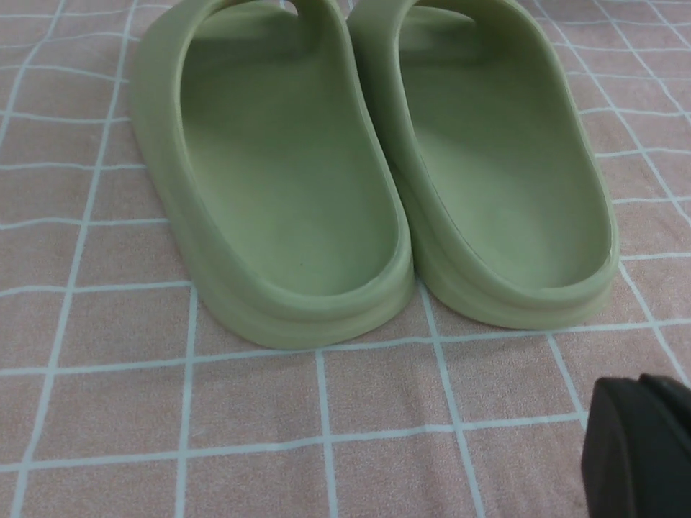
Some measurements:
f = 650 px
Prompt: the depth at the point at <674, 257>?
[A] 8 inches
[B] 4 inches
[C] 6 inches
[D] 12 inches
Response: [D] 12 inches

Prompt: From the camera, how far is the point at <193, 322>?
[A] 4 inches
[B] 6 inches
[C] 10 inches
[D] 2 inches
Response: [C] 10 inches

Prompt: Give the depth of the point at <111, 333> relative to the camera.
[A] 18 inches
[B] 10 inches
Response: [B] 10 inches

Prompt: Need depth of the point at <3, 346> from the camera.
[A] 10 inches
[B] 15 inches
Response: [A] 10 inches

Prompt: How much is the distance from the point at <674, 257> to the point at <206, 77>?
[A] 7 inches
[B] 10 inches
Response: [B] 10 inches

Prompt: From the camera, how far is the point at <660, 496>?
[A] 3 inches
[B] 7 inches
Response: [A] 3 inches

